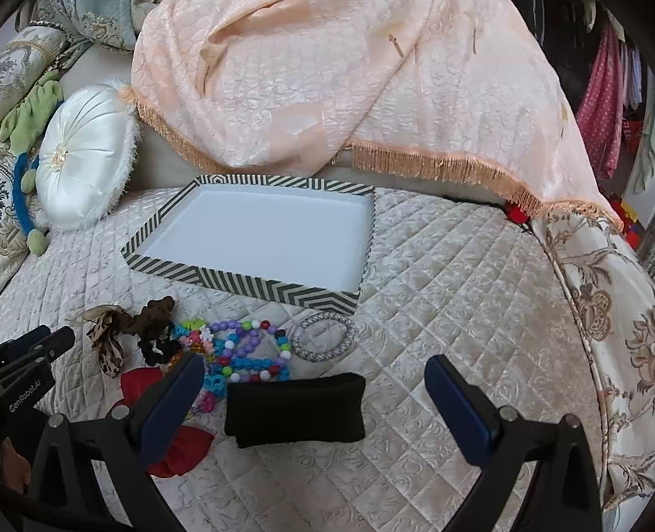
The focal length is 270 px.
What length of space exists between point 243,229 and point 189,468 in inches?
12.44

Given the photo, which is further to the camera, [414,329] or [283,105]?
[283,105]

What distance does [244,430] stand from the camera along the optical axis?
0.16 metres

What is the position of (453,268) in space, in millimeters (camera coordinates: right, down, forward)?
(168, 1, 328)

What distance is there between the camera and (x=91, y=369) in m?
0.20

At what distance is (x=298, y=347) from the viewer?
24.5 cm

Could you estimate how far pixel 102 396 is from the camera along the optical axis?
0.18 m

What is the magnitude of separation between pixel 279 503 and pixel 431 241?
0.36 metres

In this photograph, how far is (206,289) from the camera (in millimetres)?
294

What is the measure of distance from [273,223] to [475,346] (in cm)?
31.1

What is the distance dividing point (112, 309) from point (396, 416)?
28.6 centimetres

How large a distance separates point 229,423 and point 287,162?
40.8 centimetres

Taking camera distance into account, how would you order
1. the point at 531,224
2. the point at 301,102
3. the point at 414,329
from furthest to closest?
the point at 531,224 > the point at 301,102 > the point at 414,329

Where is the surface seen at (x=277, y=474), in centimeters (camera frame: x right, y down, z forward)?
(-3.6, 15.7, 15.4)

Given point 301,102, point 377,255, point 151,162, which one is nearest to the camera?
point 377,255

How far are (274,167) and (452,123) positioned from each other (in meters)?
0.32

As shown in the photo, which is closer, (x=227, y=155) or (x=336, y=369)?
(x=336, y=369)

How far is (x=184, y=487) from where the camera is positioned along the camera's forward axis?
0.13m

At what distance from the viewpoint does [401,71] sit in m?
0.35

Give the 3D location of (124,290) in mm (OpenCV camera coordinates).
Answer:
(-278, 30, 289)

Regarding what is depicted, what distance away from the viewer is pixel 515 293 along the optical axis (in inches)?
11.66

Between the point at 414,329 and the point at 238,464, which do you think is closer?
the point at 238,464

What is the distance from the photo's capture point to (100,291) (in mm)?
285
